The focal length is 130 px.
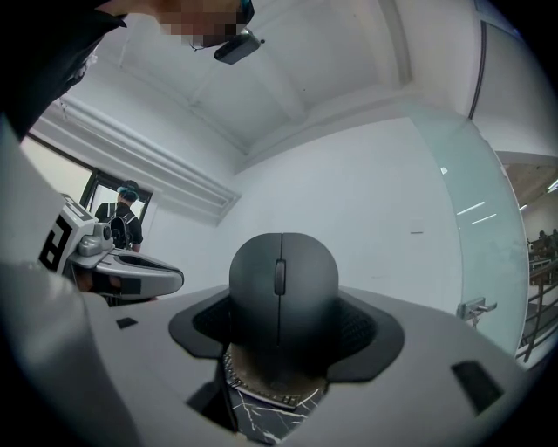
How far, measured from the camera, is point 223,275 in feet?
4.93

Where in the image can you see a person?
(127, 219)

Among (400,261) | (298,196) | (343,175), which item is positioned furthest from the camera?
(298,196)

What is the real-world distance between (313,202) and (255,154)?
5.245ft

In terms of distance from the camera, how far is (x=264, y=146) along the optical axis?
2037 mm

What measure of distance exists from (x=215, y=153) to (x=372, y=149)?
2132mm

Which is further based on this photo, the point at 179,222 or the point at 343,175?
the point at 179,222

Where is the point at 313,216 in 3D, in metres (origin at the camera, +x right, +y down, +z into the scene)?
(0.268, -0.042, 1.042)

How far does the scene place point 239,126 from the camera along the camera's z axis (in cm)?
194.1

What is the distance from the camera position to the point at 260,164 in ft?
5.68

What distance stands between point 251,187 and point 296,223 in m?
0.89

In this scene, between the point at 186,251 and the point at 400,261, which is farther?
the point at 186,251

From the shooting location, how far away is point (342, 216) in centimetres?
90.0

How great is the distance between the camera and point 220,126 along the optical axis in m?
1.87

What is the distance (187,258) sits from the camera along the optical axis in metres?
1.52

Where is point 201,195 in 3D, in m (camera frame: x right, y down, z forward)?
(-1.135, -0.378, 1.727)

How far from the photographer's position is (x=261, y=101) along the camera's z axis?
5.075 feet

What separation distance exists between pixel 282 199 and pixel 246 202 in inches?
22.19
